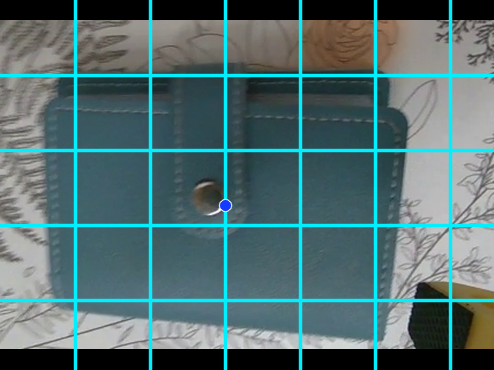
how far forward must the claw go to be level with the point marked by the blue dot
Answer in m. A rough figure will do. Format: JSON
{"value_m": 0.04}
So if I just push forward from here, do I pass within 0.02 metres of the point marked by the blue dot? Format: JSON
{"value": true}
